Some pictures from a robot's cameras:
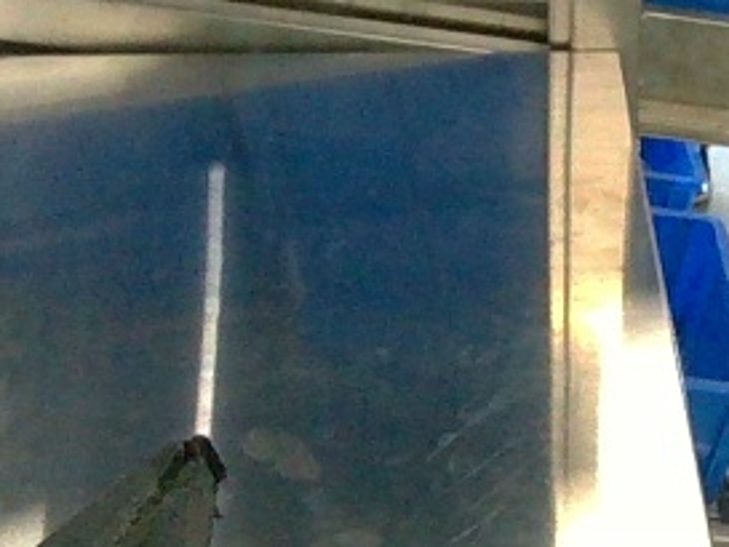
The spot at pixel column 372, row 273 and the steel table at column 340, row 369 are 7 centimeters apart.
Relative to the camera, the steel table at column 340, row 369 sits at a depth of 46 centimeters.
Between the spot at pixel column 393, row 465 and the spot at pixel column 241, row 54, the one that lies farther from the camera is the spot at pixel column 241, row 54.
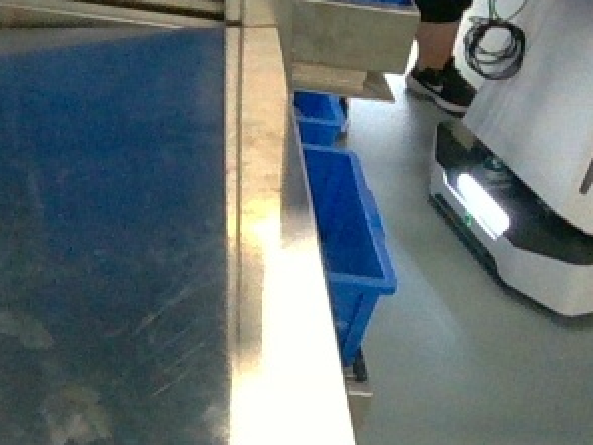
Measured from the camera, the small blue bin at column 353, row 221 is 125 centimeters away.
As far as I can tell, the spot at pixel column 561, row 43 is 159 centimeters from the camera.
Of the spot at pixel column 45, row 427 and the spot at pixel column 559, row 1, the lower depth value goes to the spot at pixel column 45, row 427.
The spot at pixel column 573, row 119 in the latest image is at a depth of 156 centimeters.
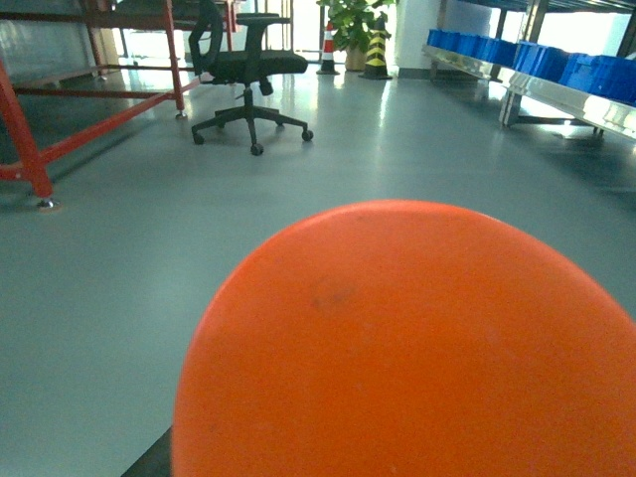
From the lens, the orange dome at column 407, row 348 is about 7 centimeters away.
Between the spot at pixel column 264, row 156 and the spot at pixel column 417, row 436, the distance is 203 centimeters.
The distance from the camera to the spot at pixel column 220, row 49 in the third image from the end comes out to 79 centimeters.
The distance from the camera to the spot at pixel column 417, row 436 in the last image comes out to 7 centimeters.
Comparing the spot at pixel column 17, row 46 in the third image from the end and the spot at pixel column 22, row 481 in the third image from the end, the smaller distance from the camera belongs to the spot at pixel column 22, row 481 in the third image from the end.
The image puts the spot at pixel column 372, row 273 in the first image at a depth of 52 centimeters.
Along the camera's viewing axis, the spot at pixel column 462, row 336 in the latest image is 7 centimeters out.
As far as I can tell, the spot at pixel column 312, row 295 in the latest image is 8 centimeters from the camera.
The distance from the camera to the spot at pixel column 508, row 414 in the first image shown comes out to 42 centimeters.
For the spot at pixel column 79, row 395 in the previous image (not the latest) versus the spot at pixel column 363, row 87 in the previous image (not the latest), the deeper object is the spot at pixel column 363, row 87 in the previous image (not the latest).
